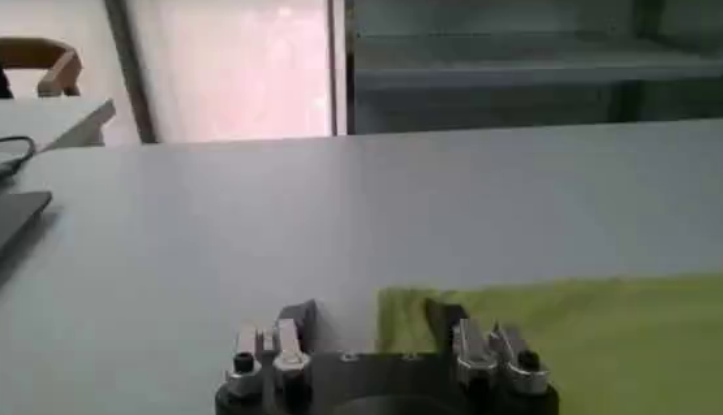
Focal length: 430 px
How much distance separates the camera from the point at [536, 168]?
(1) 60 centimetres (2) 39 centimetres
2

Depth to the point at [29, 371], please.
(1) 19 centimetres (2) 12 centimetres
1

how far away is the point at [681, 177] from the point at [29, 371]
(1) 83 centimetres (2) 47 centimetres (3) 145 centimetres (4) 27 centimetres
2

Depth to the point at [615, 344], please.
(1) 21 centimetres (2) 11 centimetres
1

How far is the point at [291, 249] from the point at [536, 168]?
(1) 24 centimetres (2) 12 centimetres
1

